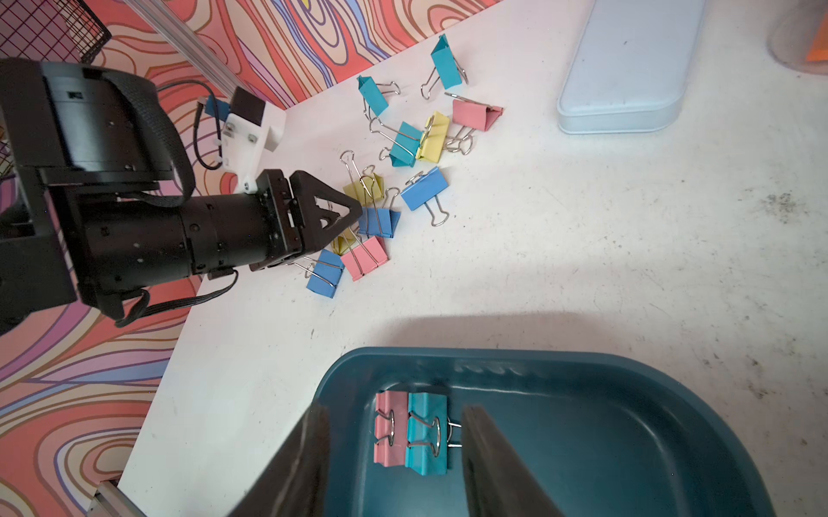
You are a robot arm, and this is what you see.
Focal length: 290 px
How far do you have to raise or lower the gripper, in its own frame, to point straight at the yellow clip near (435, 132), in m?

Up: 0.059 meters

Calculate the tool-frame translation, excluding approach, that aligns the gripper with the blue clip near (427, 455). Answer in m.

Right: 0.019 meters / down: 0.130 meters

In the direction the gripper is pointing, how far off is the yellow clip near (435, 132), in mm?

317 millimeters

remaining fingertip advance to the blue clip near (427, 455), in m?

0.069 meters

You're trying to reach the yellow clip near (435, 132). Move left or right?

Right

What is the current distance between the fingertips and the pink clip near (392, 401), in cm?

16.0 centimeters

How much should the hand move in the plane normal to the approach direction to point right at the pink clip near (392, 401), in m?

Left: 0.007 meters / down: 0.120 meters

